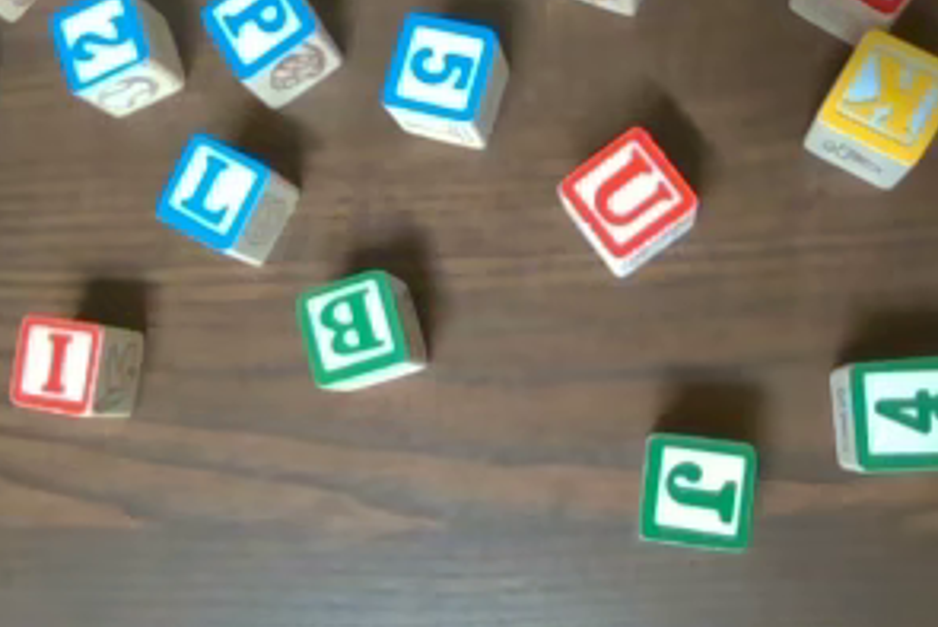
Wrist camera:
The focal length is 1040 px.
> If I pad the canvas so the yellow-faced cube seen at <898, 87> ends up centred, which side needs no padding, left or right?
Left.
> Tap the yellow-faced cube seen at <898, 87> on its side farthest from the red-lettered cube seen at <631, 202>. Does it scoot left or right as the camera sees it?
Left.
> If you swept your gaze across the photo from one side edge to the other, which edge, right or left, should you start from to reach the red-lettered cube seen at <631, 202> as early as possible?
Right.
